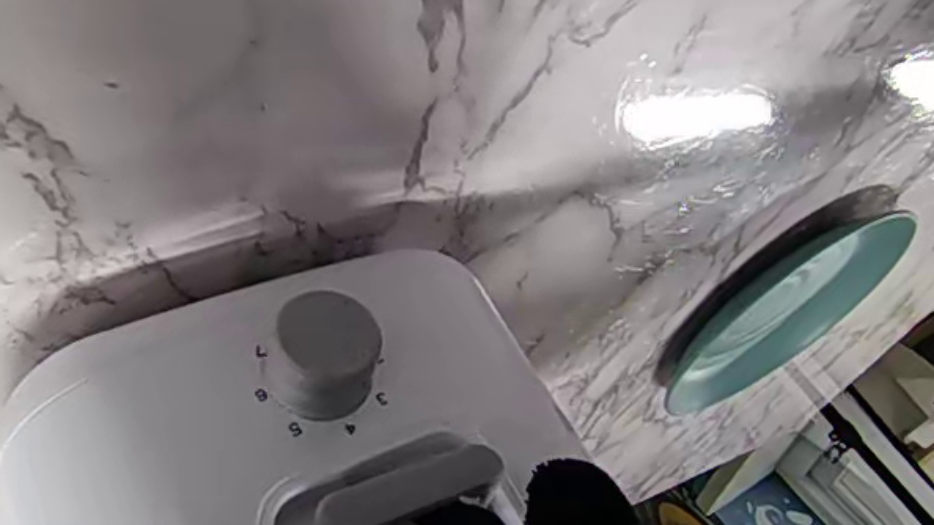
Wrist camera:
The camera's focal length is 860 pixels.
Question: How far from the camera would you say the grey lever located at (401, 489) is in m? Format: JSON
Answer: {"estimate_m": 0.184}

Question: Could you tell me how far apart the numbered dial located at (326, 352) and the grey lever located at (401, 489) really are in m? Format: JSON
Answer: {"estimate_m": 0.034}

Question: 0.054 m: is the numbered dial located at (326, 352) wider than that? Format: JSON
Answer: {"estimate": false}

